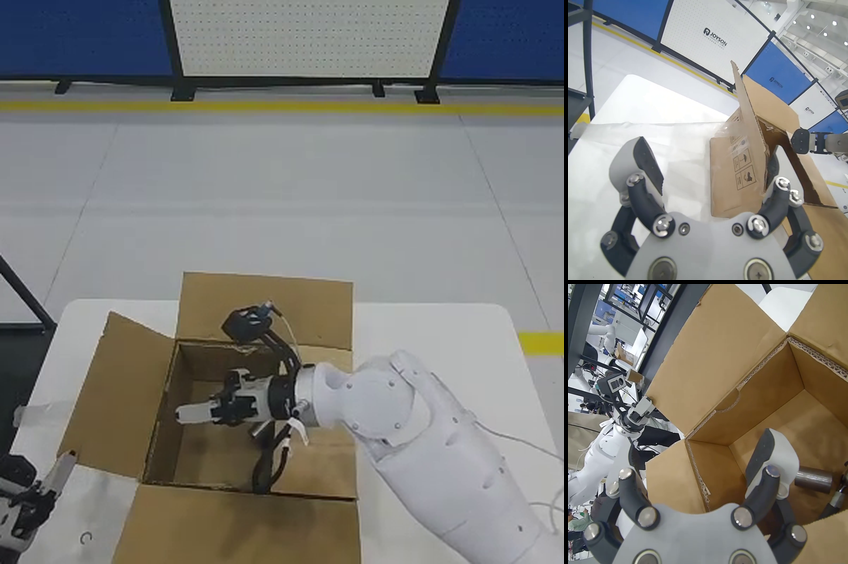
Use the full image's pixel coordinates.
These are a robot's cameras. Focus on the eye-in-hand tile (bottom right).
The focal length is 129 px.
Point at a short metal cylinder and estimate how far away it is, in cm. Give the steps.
Position in the image: (812, 480)
Edges: (811, 490), (816, 468)
Apparent size = √((816 − 811)² + (490 − 468)²) = 23 px
Physical size ≈ 3.6 cm
Depth = focal length × physical size ÷ apparent size = 129 × 3.6 ÷ 23 = 20.2 cm
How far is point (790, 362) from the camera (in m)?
0.188
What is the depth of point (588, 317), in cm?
45.6
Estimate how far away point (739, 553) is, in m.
0.047
